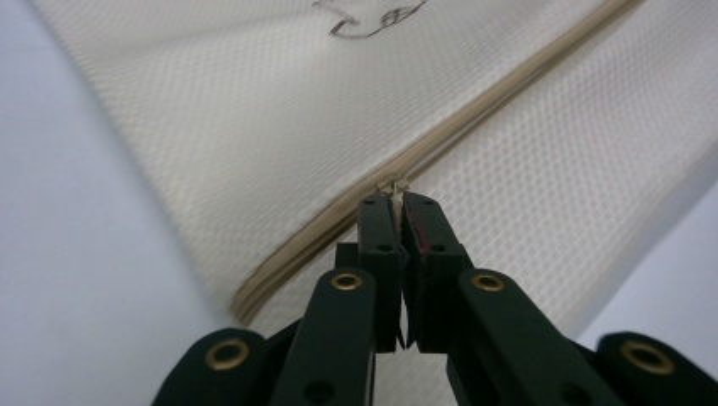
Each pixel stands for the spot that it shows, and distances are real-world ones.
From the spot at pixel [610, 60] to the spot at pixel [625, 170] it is 0.064 metres.
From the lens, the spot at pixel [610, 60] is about 0.193 metres away.
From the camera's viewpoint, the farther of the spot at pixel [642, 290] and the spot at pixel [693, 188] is the spot at pixel [693, 188].
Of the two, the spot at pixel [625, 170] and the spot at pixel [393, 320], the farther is the spot at pixel [625, 170].
